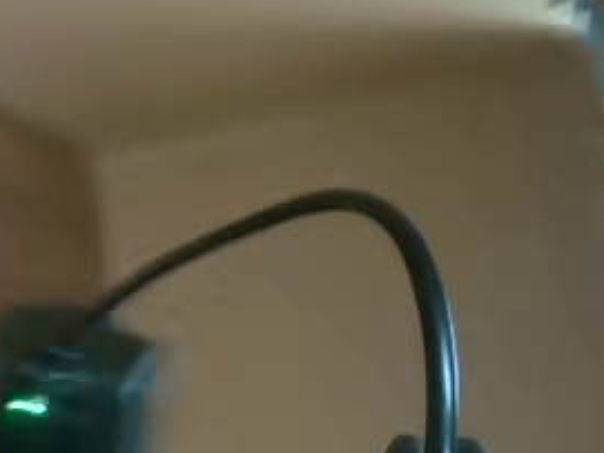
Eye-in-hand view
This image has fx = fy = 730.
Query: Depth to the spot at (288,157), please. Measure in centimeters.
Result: 107.1 centimetres.
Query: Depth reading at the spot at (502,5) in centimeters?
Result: 86.9 centimetres.
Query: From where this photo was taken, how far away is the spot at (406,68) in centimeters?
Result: 100.3 centimetres.
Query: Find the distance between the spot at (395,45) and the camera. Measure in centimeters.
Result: 93.6 centimetres.
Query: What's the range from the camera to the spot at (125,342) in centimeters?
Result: 31.0 centimetres.
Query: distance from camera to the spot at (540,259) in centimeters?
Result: 96.3 centimetres.
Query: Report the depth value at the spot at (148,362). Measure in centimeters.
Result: 30.6 centimetres.
